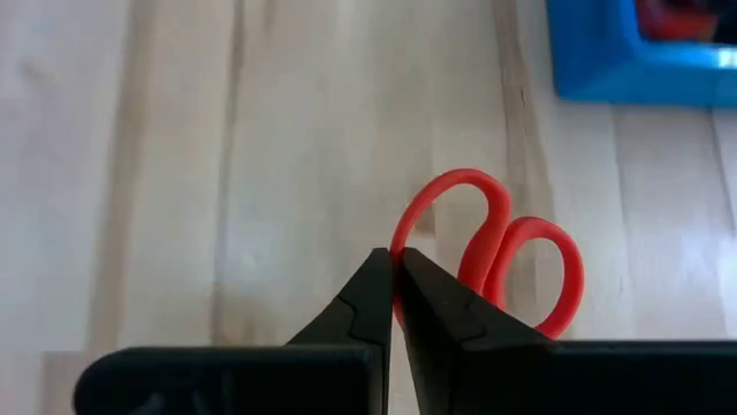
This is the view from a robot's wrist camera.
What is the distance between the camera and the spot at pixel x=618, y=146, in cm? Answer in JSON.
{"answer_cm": 17.6}

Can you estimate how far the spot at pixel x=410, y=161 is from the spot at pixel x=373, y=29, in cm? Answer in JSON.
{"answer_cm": 6.4}

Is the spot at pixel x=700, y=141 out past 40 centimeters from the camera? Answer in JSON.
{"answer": false}

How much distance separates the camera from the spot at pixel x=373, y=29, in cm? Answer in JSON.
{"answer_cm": 17.2}

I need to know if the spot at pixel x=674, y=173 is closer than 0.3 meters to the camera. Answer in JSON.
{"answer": true}

